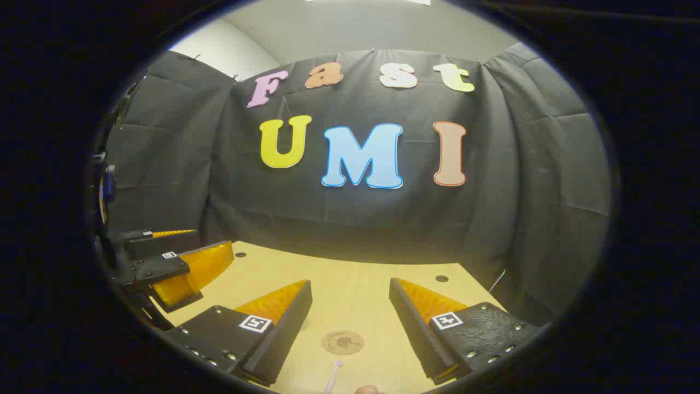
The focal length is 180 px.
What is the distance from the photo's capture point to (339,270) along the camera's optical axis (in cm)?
58.3

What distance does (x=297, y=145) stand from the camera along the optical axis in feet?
2.682

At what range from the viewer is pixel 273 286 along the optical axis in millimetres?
421

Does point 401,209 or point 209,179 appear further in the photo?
point 209,179

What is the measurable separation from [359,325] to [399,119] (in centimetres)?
83.3

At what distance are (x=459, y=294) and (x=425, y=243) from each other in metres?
0.311

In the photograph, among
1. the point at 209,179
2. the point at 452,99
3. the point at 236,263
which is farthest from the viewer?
the point at 209,179

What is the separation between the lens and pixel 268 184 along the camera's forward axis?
0.844 metres

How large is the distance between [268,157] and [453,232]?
0.995 metres

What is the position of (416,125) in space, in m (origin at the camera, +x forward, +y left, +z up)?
(0.647, -0.281, 0.376)

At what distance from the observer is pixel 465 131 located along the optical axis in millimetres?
579

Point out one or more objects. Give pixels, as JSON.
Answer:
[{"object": "toothbrush", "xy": [332, 379]}, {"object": "coaster", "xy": [342, 342]}]

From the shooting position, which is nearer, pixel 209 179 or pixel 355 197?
pixel 355 197

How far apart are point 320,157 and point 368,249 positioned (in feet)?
1.696

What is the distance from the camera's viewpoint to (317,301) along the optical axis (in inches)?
15.06

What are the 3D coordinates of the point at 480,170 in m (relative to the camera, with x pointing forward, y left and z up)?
(0.577, -0.546, 0.152)

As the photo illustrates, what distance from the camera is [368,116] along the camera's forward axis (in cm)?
71.3

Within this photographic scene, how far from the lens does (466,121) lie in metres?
0.578
